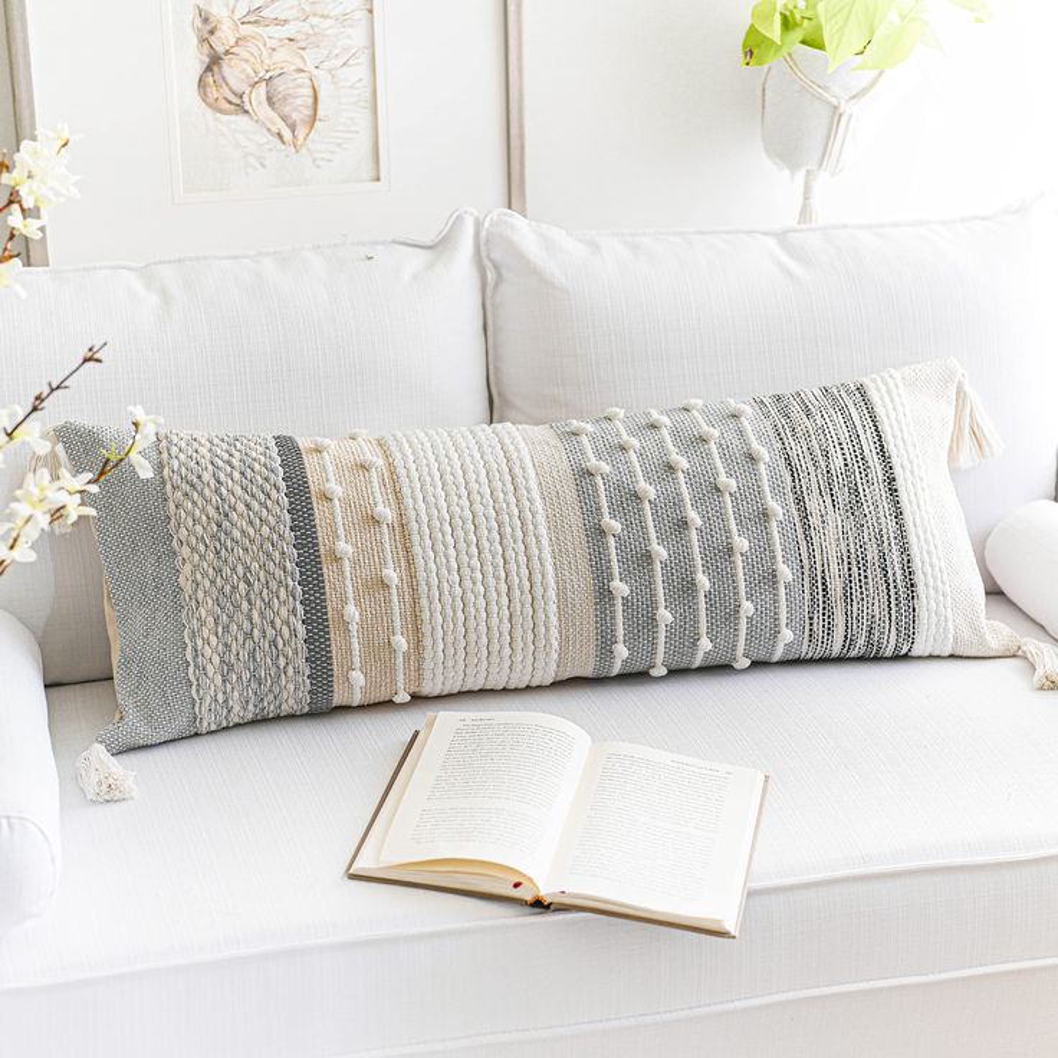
### What depth does the camera see the hanging planter near (812, 117) at, in m?
2.48 m.

### is the pillow corner tassel near (971, 430) behind the book page near (489, 791) depth-wise
(yes/no)
Yes.

### Let me know the depth of the long lumbar pillow near (539, 554). Answer in m.
2.00 m.

